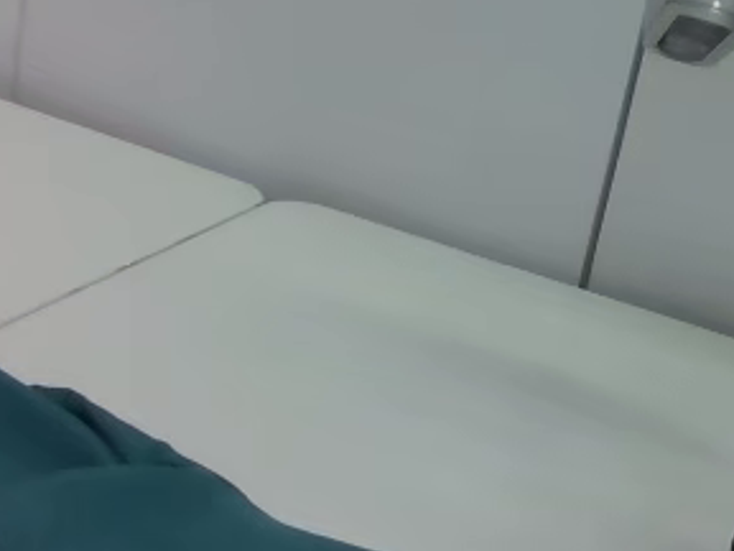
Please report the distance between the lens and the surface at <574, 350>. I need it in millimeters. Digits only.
795

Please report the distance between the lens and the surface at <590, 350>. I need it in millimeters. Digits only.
800

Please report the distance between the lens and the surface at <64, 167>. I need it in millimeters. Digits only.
903

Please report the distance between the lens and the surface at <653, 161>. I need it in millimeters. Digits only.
864

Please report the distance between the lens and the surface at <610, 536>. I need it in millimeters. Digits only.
615

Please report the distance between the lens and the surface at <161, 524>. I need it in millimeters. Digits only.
541

